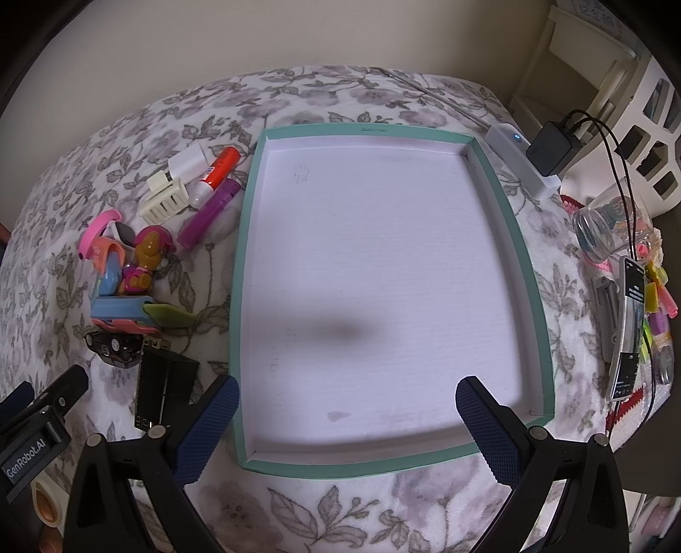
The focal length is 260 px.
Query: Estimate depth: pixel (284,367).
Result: about 0.177 metres
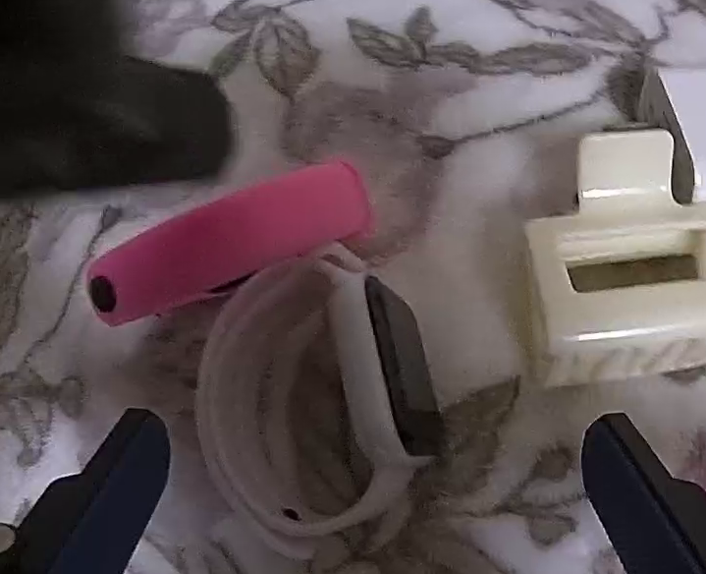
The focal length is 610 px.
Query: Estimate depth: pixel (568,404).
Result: about 0.128 metres
